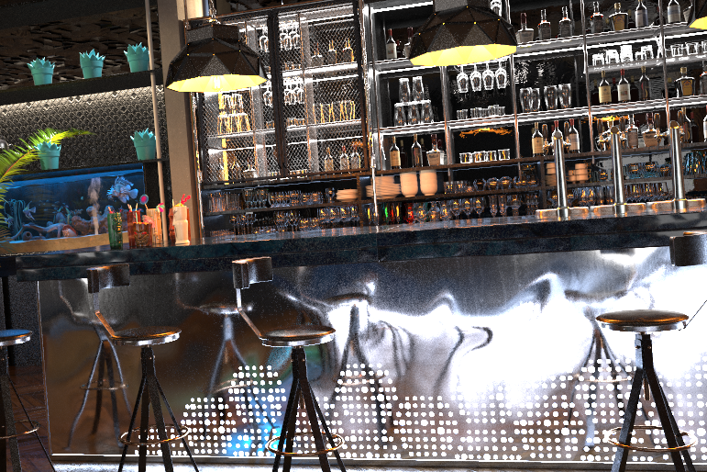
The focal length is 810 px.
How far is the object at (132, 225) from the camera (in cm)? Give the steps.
Edge pixels: (136, 202), (134, 248)
Actual size ≈ 26.5 cm
Apparent size = √((136 - 134)² + (248 - 202)²) = 46 px
Distance from the camera = focal length · actual size / apparent size = 810 · 26.5 / 46 = 466.6 cm
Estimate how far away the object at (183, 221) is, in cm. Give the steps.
Edge pixels: (183, 193), (183, 244)
Actual size ≈ 28.7 cm
Apparent size = 244 - 193 = 51 px
Distance from the camera = focal length · actual size / apparent size = 810 · 28.7 / 51 = 455.8 cm
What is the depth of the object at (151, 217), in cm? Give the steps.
Edge pixels: (146, 194), (155, 247)
Actual size ≈ 31.0 cm
Apparent size = √((155 - 146)² + (247 - 194)²) = 54 px
Distance from the camera = focal length · actual size / apparent size = 810 · 31.0 / 54 = 465.0 cm
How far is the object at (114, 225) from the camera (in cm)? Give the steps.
Edge pixels: (110, 206), (112, 249)
Actual size ≈ 24.8 cm
Apparent size = √((112 - 110)² + (249 - 206)²) = 43 px
Distance from the camera = focal length · actual size / apparent size = 810 · 24.8 / 43 = 467.2 cm
